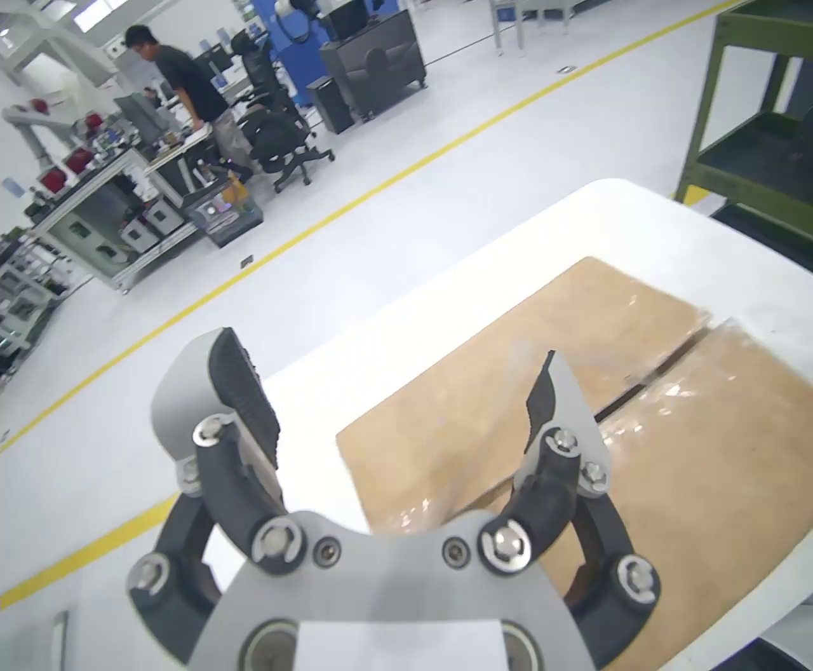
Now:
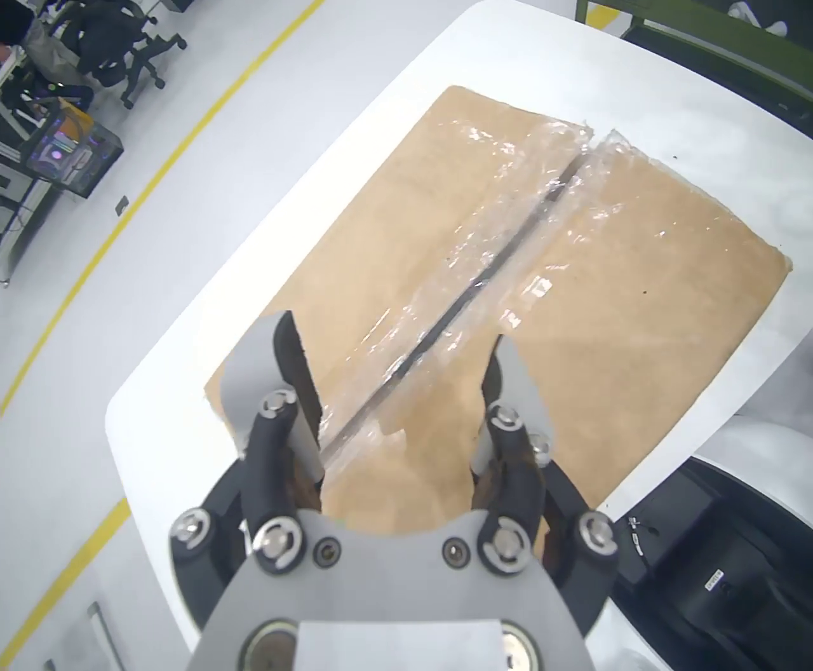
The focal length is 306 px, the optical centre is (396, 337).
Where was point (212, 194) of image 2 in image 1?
[322, 271]
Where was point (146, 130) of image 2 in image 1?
[285, 211]
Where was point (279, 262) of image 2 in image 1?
[395, 342]
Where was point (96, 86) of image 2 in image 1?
[257, 170]
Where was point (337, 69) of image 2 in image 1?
[450, 200]
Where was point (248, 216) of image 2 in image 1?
[346, 294]
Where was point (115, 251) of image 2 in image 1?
[228, 294]
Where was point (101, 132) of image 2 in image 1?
[250, 204]
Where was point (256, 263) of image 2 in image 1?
[374, 338]
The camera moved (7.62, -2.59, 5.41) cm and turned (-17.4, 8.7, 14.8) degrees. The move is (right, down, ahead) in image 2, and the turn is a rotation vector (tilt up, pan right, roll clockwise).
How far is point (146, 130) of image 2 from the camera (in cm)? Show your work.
Same point in image 1: (285, 211)
Lens distortion: too large to triangulate
Estimated depth ≈ 187.3 cm
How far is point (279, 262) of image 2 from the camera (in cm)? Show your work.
Same point in image 1: (395, 342)
Lens distortion: small
Without the rotation = (395, 342) rotated by (17.4, -8.7, -14.8) degrees = (336, 253)
Disparity in x = 336 − 279 = 57 px
Pixels from centre = 336 − 396 = -60 px
Depth = (focal length × move right − pixels from centre × move ahead) ÷ disparity = (306 × 7.62 − (-60) × 5.41) ÷ 57 = (2331.72 − (-324.6)) ÷ 57 = 2656.32 ÷ 57 = 46.6 cm
